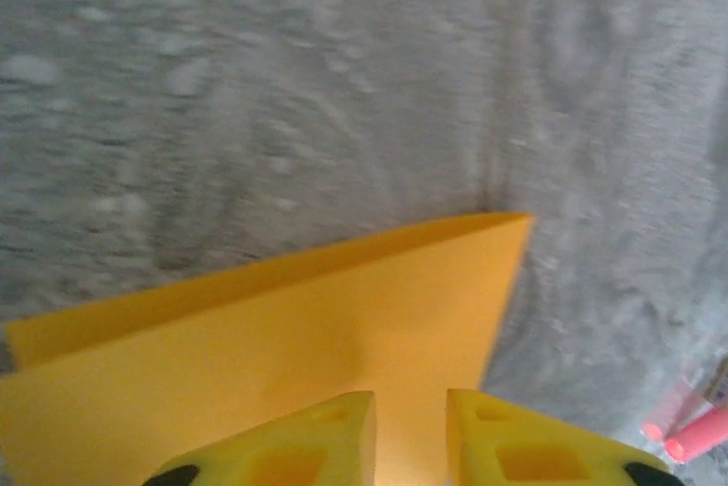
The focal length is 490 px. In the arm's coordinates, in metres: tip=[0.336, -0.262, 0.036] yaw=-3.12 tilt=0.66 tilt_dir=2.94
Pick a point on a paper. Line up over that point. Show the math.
Paper: at (136, 381)
Where the gripper would land: (360, 361)
Gap right in the image ≈ -0.040 m
Gap up in the image ≈ 0.022 m (measured in the arm's xy plane; from this camera angle, the point appears below the landing spot)
Image right, in the arm's axes = (cos(yaw), sin(yaw)) = (cos(-3.12), sin(-3.12)) = (-1.000, -0.022)
Image up, in the arm's axes = (-sin(yaw), cos(yaw)) = (0.022, -1.000)
Move = gap right × image right + gap up × image up = -0.040 × (-1.000, -0.022) + 0.022 × (0.022, -1.000) = (0.040, -0.021) m
Target = tip + move = (0.336, -0.262) + (0.040, -0.021) = (0.376, -0.283) m
Distance to move = √(0.040² + (-0.021)²) = 0.045 m
Lined up to begin with (within 0.02 m)? 0.045 ≥ 0.02, so no
